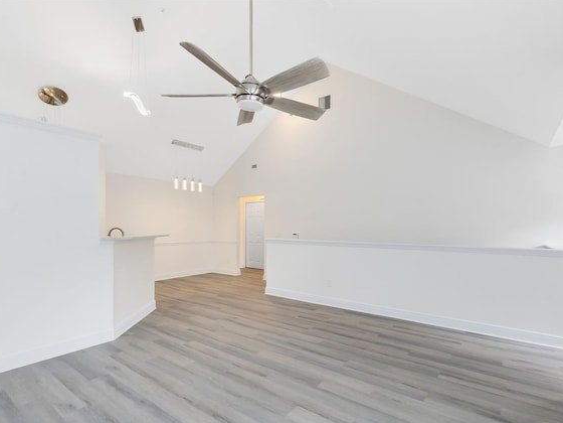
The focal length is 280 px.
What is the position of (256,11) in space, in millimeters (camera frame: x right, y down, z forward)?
(-326, -2694, 3797)

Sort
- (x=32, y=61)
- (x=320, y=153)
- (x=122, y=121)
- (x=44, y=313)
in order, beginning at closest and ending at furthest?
(x=44, y=313), (x=32, y=61), (x=122, y=121), (x=320, y=153)

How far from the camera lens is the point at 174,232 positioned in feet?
24.1

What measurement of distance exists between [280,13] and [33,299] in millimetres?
4425

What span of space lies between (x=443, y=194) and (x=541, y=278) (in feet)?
5.90

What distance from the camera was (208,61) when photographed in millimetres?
2363

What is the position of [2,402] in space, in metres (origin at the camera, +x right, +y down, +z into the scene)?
(-2.14, 1.47, 2.23)

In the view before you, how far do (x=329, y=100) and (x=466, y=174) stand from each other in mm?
3041

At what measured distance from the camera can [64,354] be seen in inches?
120

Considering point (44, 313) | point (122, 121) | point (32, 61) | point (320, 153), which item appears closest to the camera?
point (44, 313)

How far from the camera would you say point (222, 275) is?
769cm

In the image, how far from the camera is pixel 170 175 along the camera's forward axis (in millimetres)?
7058

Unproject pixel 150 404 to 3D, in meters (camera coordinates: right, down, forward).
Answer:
(-0.99, 1.46, 2.16)

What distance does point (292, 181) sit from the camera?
6480mm

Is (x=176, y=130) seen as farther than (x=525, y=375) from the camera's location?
Yes

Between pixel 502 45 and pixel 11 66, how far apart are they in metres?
5.21

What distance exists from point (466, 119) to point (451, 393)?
12.9 feet

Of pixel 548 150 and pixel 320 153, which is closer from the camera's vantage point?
pixel 548 150

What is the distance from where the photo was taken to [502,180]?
409 centimetres

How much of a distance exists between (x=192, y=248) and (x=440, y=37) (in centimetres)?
702

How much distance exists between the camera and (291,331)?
3.58 m

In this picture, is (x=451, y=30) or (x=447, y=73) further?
(x=447, y=73)

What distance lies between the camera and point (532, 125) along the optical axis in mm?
3394
